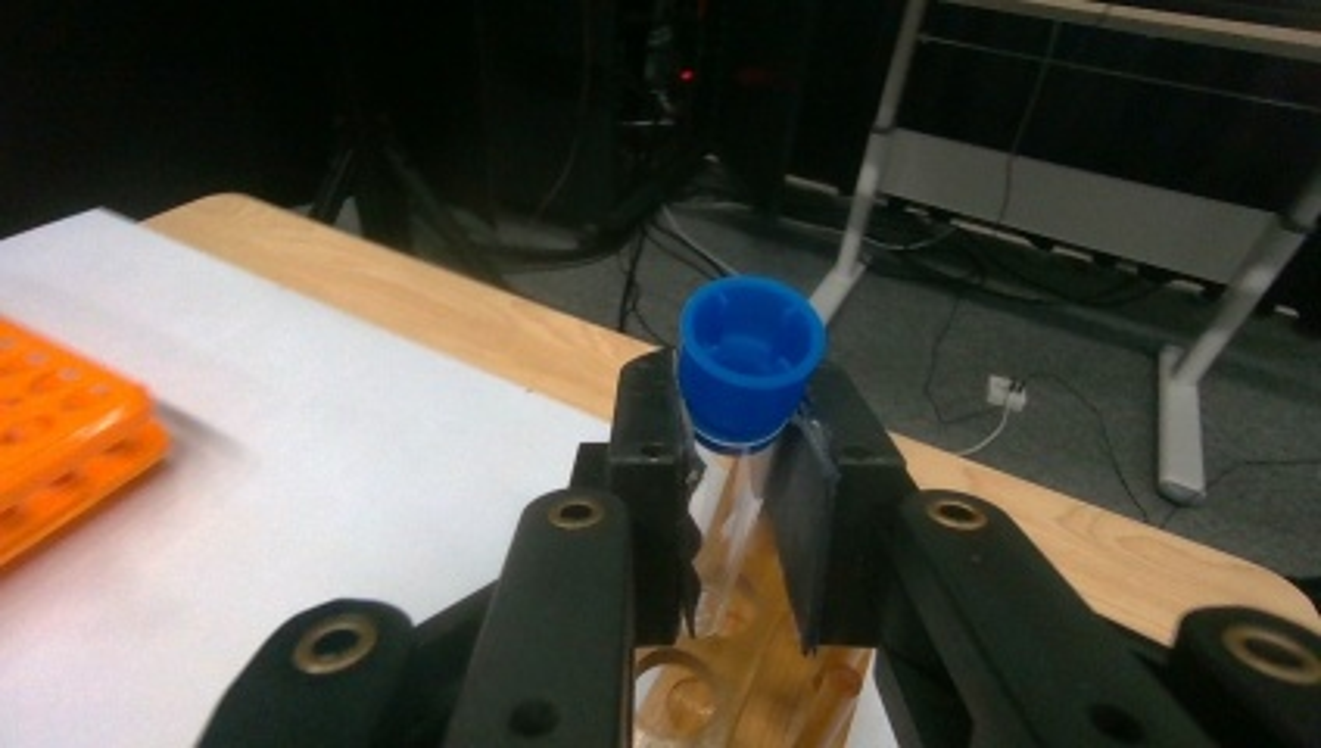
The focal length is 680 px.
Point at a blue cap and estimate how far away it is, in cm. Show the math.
Pixel: (749, 322)
Endpoints: (680, 364), (817, 364)
Apparent span = 817 − 680 = 137 px
Actual span ≈ 1.5 cm
Distance = focal length × actual span ÷ apparent span = 680 × 1.5 ÷ 137 = 7.4 cm
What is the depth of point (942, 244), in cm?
188.6
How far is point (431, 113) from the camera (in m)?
1.481
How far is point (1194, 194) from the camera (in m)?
1.286
